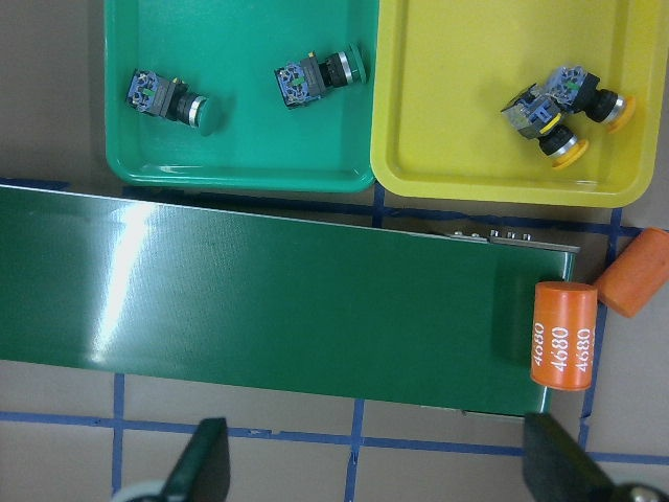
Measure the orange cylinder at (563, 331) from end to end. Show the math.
Real span ≈ 8.8 cm
Opposite edges: (560, 390), (567, 282)
Span in the image = √((567 - 560)² + (390 - 282)²) = 108 px
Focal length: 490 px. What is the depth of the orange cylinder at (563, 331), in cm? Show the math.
Distance = focal length · real span / span in the image = 490 · 8.8 / 108 = 39.9 cm
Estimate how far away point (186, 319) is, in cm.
41.4
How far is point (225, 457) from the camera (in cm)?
14.3
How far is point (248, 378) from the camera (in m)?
0.421
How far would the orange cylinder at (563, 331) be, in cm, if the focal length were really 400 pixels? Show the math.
Distance = focal length · real span / span in the image = 400 · 8.8 / 108 = 32.6 cm
